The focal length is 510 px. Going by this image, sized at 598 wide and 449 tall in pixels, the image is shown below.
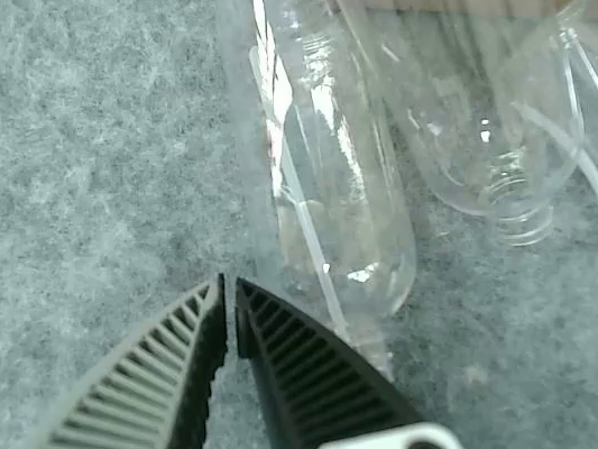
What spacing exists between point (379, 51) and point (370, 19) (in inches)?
0.44

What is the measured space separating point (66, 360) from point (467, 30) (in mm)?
156

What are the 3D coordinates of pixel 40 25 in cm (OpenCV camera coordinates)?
(-8.3, -6.4, 16.3)

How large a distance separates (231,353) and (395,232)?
5.8cm

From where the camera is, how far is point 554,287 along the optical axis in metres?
0.146

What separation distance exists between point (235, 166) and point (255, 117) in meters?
0.017

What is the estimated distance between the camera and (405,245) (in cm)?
14.8

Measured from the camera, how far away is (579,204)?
151 millimetres

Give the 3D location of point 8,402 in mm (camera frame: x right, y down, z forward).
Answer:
(-82, 50, 140)

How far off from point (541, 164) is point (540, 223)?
0.018 m

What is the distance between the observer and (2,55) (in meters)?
0.161

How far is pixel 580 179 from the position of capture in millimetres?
152

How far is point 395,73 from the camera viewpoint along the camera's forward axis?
159 millimetres

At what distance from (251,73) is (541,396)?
125 millimetres

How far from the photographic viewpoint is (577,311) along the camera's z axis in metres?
0.145

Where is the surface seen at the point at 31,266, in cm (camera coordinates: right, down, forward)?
(-7.9, 1.2, 14.7)

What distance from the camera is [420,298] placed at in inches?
5.71

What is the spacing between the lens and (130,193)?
0.152m
